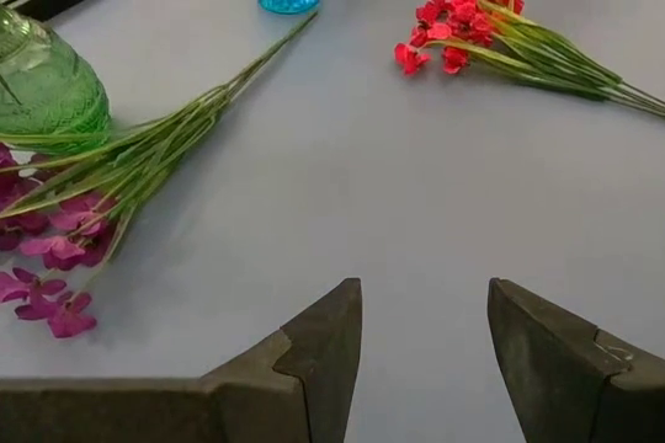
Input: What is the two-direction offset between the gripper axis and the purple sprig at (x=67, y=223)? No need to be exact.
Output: left: 8 inches and down: 1 inch
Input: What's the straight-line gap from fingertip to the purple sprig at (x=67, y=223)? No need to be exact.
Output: 9 inches
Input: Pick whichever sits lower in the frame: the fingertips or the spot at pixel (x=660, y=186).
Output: the fingertips
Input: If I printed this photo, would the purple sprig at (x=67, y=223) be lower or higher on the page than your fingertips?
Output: higher
